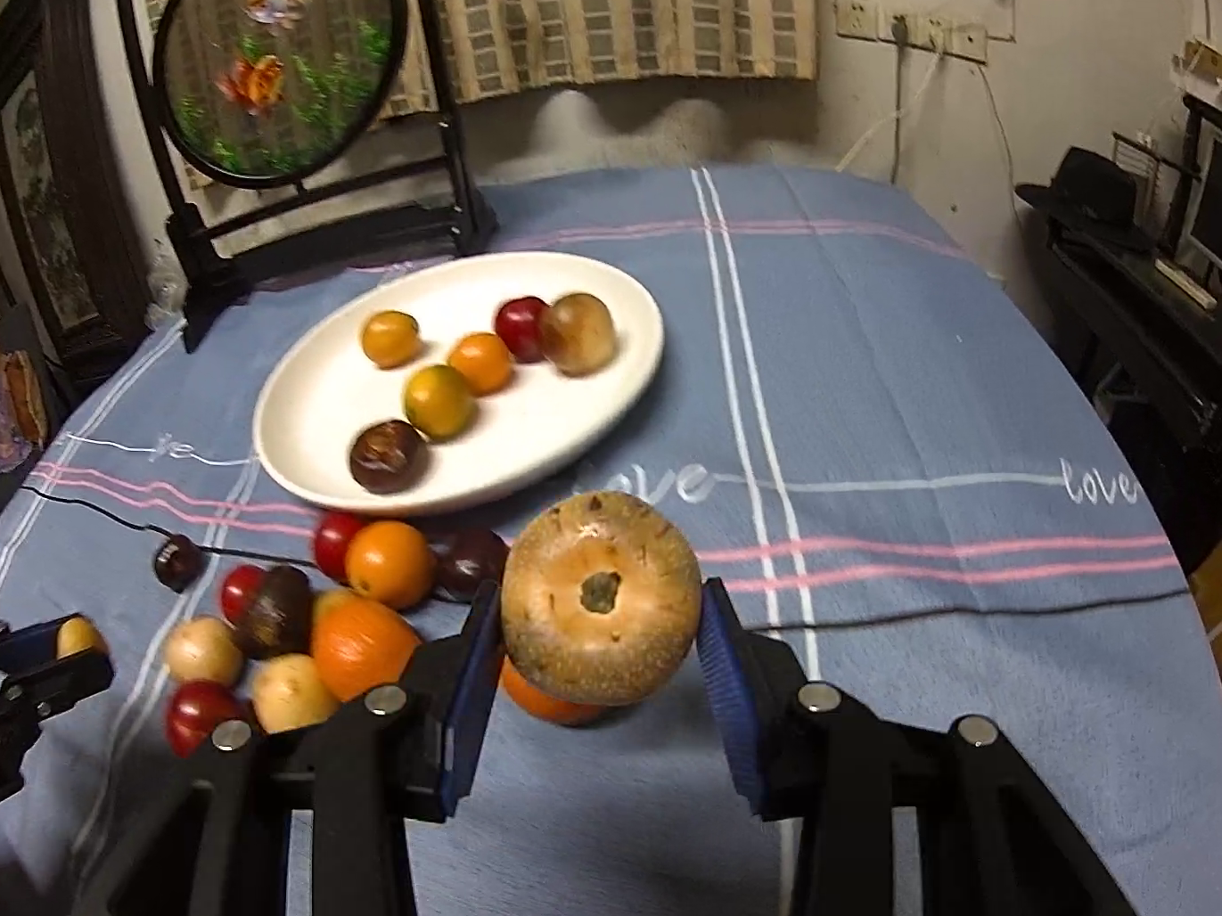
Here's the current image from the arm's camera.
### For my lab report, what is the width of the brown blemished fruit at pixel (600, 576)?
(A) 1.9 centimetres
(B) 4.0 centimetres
(B) 4.0 centimetres

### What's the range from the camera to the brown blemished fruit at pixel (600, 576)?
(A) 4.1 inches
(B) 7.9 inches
(A) 4.1 inches

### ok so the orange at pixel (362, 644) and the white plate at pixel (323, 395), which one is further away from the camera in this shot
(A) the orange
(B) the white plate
(B) the white plate

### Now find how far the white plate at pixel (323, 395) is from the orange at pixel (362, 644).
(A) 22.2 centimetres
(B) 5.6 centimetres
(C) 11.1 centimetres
(A) 22.2 centimetres

